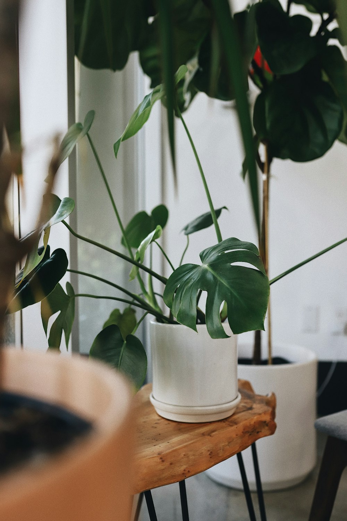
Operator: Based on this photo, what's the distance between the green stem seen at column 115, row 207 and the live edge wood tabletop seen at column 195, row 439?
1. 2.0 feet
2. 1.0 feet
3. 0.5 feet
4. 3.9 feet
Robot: 1
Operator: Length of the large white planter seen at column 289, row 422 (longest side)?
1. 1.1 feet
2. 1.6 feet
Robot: 2
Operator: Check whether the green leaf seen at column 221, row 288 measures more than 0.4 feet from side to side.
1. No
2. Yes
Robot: 2
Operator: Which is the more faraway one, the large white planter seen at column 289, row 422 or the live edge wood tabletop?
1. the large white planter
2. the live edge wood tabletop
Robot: 1
